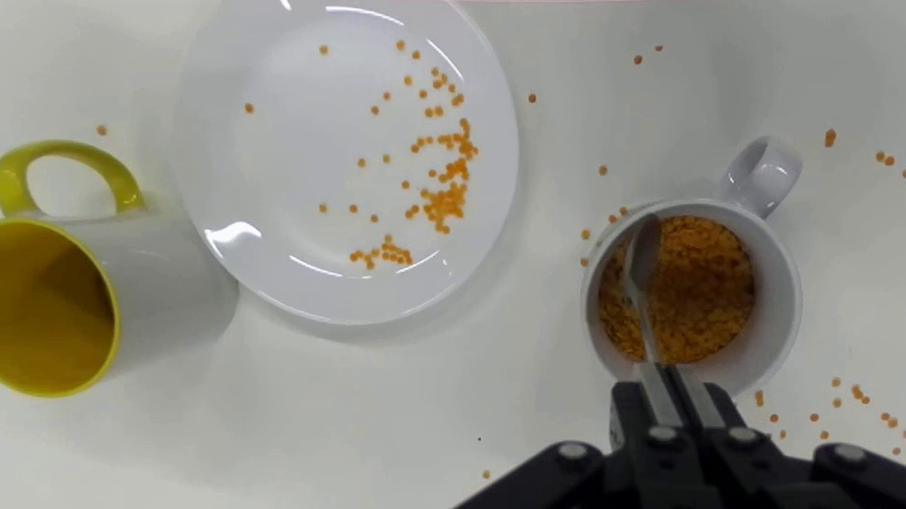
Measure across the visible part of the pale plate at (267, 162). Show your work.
Real span ≈ 18.7 cm
Opposite edges: (174, 162), (517, 162)
Span in the image = 517 - 174 = 343 px
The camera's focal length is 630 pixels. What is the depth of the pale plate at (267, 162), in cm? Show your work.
Depth = focal length * real span / span in the image = 630 * 18.7 / 343 = 34.3 cm
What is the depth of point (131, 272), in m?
0.288
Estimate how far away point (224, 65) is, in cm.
33.6
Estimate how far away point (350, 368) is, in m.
0.374
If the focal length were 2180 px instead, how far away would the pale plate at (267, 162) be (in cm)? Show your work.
Depth = focal length * real span / span in the image = 2180 * 18.7 / 343 = 118.9 cm
